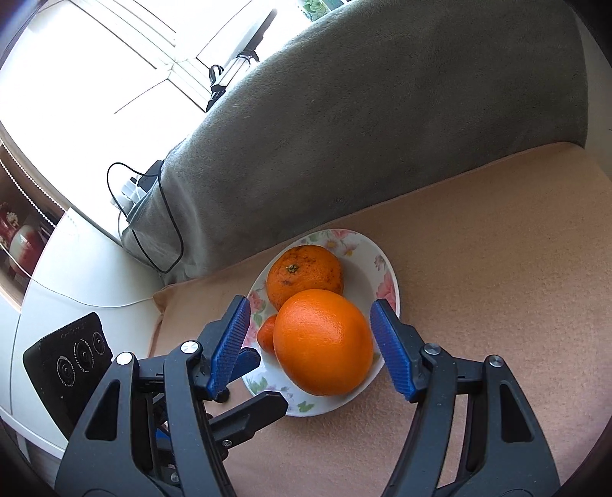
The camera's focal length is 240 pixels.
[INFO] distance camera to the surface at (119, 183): 35 cm.
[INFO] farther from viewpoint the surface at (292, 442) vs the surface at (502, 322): The surface at (292, 442).
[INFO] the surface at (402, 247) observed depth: 20 cm.
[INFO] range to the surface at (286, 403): 10 cm.
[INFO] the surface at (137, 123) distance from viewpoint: 61 cm.
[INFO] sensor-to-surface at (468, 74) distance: 11 cm.
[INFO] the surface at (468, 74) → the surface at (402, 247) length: 16 cm.
